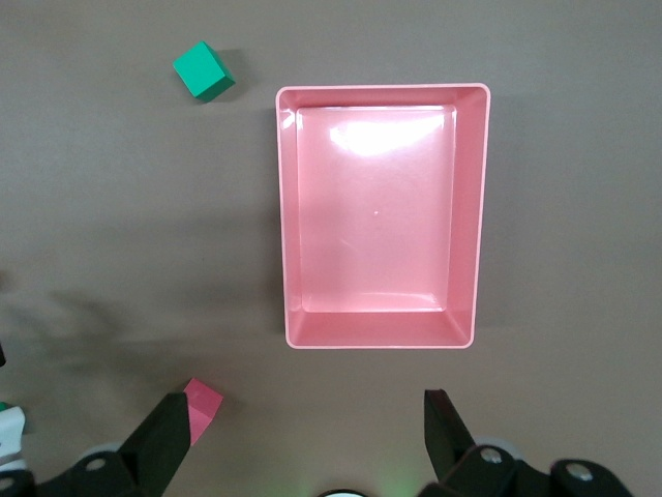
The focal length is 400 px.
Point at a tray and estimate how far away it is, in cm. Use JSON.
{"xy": [476, 217], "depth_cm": 48.0}
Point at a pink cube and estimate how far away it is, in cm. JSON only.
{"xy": [199, 405], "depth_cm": 60.9}
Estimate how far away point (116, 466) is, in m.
0.10
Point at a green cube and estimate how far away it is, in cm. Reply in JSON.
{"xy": [204, 70], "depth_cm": 49.3}
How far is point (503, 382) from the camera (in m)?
0.63
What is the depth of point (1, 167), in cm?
57.8
